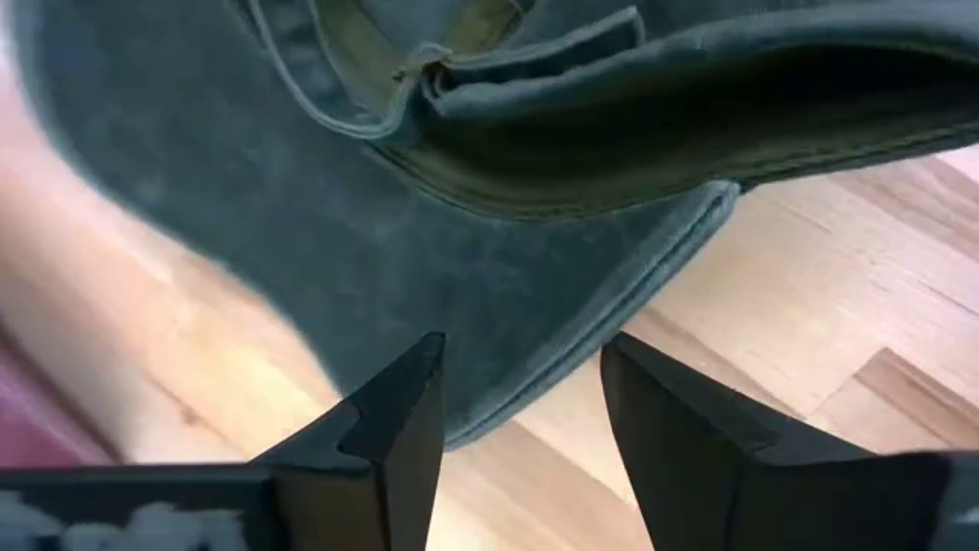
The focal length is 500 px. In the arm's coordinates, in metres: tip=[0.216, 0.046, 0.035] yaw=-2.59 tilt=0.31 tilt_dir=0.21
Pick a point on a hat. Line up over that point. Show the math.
Hat: pixel (456, 167)
Going straight down, the gripper lands at: (558, 312)
Error right in the image: about -0.032 m
Error up in the image: about 0.040 m
Image right, in the arm's axes = (cos(yaw), sin(yaw)) = (cos(-2.59), sin(-2.59)) = (-0.852, -0.524)
Image up, in the arm's axes = (-sin(yaw), cos(yaw)) = (0.524, -0.852)
Move = error right * image right + error up * image up = -0.032 * (-0.852, -0.524) + 0.040 * (0.524, -0.852) = (0.048, -0.017) m
Target = tip + move = (0.216, 0.046) + (0.048, -0.017) = (0.264, 0.029) m
Distance to move = sqrt(0.048^2 + (-0.017)^2) = 0.051 m
Lined up to begin with (within 0.02 m)? 0.051 >= 0.02, so no
